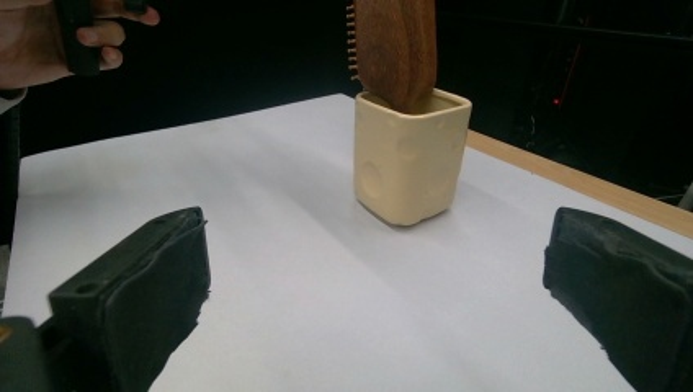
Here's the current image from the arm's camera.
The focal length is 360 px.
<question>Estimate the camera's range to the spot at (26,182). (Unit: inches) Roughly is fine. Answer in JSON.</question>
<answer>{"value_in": 15}</answer>
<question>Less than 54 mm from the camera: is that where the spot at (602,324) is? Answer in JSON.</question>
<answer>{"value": false}</answer>
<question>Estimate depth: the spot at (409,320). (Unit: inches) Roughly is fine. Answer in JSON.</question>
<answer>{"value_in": 10}</answer>
